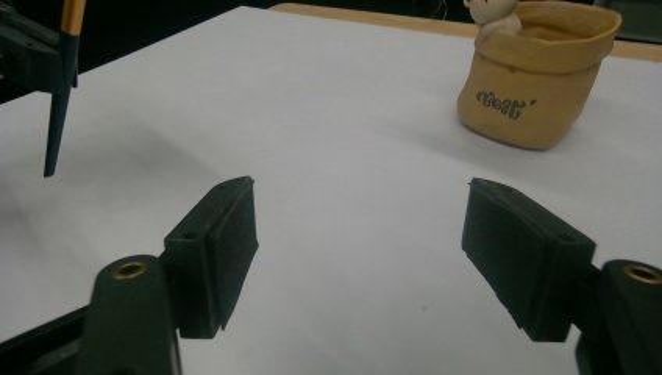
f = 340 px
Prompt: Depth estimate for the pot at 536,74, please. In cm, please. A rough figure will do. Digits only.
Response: 20

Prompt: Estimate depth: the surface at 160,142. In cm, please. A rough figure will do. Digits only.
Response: 31

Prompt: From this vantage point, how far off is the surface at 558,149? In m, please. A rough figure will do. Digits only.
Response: 0.24

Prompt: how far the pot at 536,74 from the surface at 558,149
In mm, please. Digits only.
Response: 65

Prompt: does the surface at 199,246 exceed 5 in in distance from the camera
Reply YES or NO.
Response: NO

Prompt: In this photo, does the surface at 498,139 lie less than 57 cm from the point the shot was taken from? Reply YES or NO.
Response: YES

